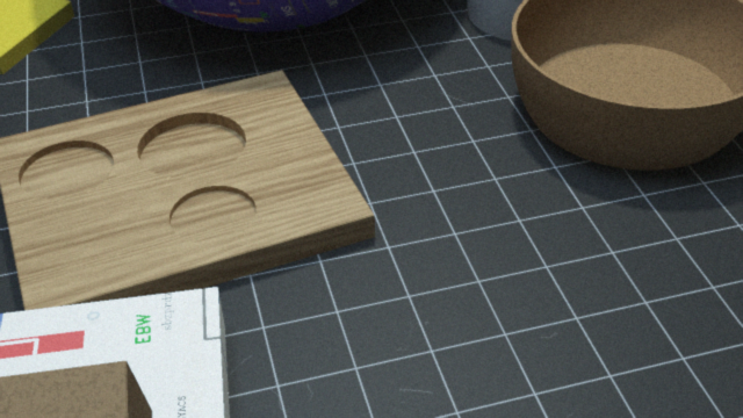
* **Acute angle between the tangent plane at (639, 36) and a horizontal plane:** 65°
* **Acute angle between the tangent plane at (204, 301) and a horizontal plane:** 0°
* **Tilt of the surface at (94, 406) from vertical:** 72°
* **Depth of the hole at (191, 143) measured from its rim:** 7 millimetres
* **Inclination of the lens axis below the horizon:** 41°
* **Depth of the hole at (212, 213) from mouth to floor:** 3 millimetres
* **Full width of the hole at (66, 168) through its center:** 43 millimetres
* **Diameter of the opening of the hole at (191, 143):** 51 millimetres
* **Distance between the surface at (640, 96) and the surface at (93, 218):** 275 millimetres
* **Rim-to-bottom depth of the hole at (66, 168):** 4 millimetres
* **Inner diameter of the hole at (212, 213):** 38 millimetres
